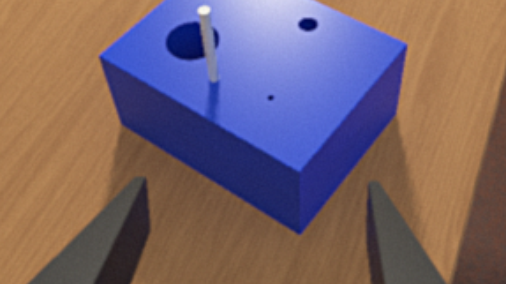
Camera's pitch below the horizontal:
53 degrees
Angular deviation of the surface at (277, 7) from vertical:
90 degrees
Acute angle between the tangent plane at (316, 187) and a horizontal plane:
90 degrees
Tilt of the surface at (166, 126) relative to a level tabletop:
90 degrees
